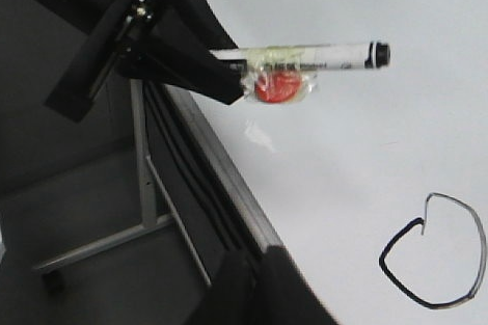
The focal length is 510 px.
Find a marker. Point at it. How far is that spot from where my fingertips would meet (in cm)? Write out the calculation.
Where the fingertips would meet: at (262, 287), depth ~ 11.7 cm
Marker: at (349, 56), depth ~ 26.5 cm
Ahead = object depth - fingertip depth = 26.5 - 11.7 = 14.8 cm
Right of the fingertips ~ 4.6 cm
Down from the fingertips ~ -8.0 cm
Straight-line distance = sqrt(ahead**2 + right**2 + down**2) = sqrt(14.8**2 + 4.6**2 + (-8.0)**2) = 17.4 cm
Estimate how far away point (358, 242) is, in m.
0.41
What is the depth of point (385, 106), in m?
0.43
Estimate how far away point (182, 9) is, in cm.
29.3
